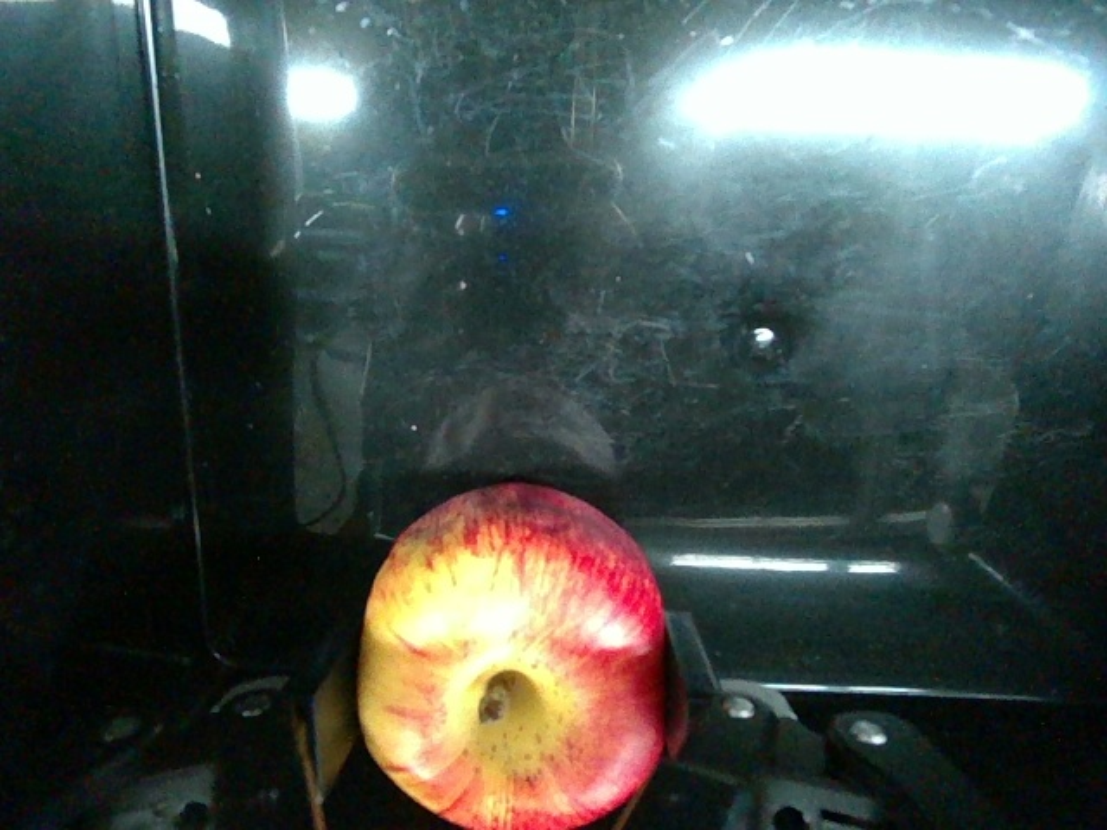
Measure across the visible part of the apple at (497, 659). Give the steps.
Real span: about 6.1 cm
Endpoints: (358, 673), (664, 644)
Span in pixels = sqrt((664 - 358)^2 + (673 - 644)^2) = 307 px
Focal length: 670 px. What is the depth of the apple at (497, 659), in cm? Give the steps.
Distance from the camera = focal length * real span / span in pixels = 670 * 6.1 / 307 = 13.3 cm
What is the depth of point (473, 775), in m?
0.129
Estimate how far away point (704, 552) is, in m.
0.192
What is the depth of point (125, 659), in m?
0.165
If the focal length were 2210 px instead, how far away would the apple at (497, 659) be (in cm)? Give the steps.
Distance from the camera = focal length * real span / span in pixels = 2210 * 6.1 / 307 = 43.9 cm
